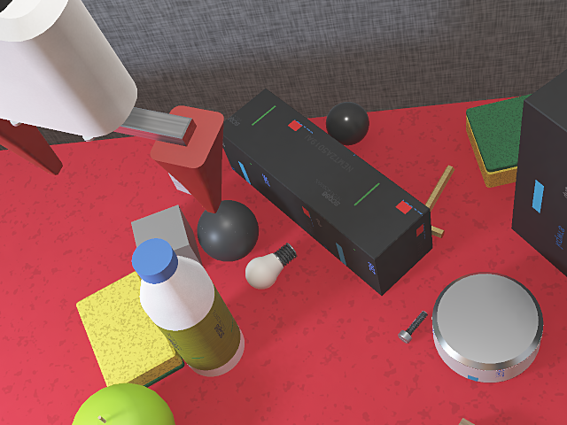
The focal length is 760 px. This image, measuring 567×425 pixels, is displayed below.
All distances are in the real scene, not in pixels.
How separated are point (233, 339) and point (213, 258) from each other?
0.359 ft

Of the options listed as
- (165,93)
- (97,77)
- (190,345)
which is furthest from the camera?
(165,93)

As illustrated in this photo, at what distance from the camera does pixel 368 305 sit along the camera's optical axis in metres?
0.66

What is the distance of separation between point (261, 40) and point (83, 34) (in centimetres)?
82.0

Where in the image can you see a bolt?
(412,328)

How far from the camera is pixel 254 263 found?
2.211ft

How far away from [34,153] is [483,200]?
46.4cm

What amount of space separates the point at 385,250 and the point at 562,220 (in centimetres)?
13.7

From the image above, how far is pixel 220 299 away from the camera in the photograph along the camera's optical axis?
1.970ft

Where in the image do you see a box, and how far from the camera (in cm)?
(328,190), 65.4 cm

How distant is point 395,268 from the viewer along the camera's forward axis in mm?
648

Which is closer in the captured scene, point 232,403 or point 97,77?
point 97,77

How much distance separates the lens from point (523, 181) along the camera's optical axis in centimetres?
60.4

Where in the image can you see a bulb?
[268, 266]

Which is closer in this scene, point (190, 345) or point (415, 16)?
point (190, 345)

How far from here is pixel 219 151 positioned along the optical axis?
0.28m

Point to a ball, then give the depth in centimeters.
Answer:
(228, 231), 67.0 centimeters

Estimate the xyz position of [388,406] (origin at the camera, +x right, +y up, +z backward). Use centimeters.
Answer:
(8.4, -15.6, -61.0)

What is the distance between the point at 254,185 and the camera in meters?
0.75

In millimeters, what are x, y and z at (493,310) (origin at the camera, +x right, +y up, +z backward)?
(166, -77, -599)

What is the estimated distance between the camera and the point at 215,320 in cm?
59.3
